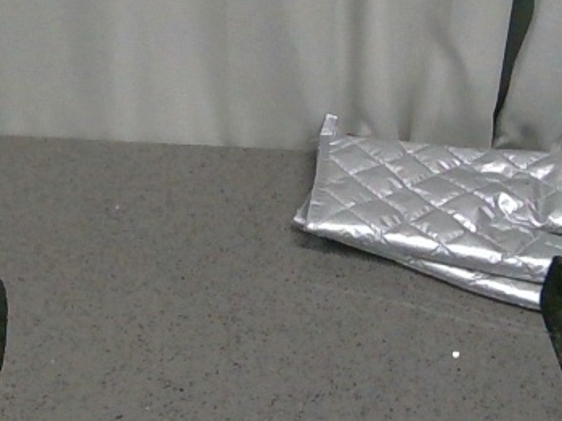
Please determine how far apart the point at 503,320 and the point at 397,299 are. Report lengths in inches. I get 3.0in.
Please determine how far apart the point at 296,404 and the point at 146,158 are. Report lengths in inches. I get 12.0in.
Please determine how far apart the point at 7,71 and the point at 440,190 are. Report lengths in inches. I get 16.7in.
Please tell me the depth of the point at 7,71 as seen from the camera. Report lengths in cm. Around 60.1cm.
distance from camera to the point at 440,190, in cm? The camera is 56.6cm from the point at 440,190.
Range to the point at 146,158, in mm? I'd say 625mm.
